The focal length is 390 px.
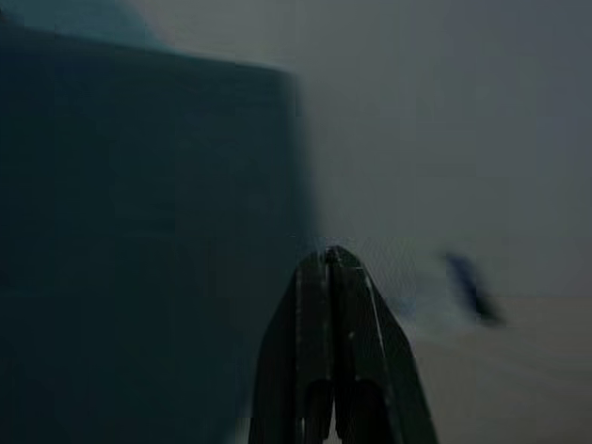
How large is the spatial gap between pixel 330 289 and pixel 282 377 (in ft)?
0.077

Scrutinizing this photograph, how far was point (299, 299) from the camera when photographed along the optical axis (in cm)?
8.1

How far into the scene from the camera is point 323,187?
2.811 feet

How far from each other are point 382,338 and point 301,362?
0.057ft

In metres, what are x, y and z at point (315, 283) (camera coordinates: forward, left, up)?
(0.085, -0.004, -0.014)

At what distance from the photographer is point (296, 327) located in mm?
74

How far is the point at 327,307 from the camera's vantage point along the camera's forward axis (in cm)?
7.9

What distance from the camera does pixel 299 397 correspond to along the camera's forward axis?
0.064 m

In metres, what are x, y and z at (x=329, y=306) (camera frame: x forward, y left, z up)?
(0.080, -0.007, -0.018)

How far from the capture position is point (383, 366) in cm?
6.8

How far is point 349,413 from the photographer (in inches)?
2.76

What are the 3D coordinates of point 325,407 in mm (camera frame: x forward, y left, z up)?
(68, -5, -34)

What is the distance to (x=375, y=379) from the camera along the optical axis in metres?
0.065

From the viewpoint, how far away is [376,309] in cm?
8.0
